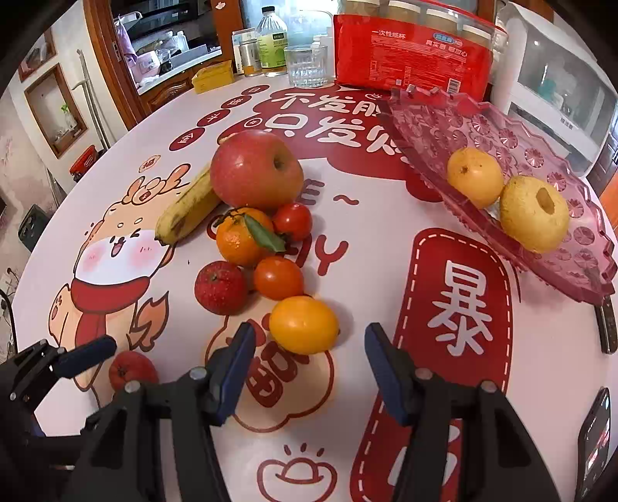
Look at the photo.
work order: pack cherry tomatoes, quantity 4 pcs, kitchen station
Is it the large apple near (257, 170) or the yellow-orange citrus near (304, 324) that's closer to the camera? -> yellow-orange citrus
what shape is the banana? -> long and slightly curved
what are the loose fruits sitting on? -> a table with a pink cartoon-print cover
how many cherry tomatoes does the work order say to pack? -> 4 pcs
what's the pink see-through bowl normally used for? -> it's used for holding or serving food like fruit.
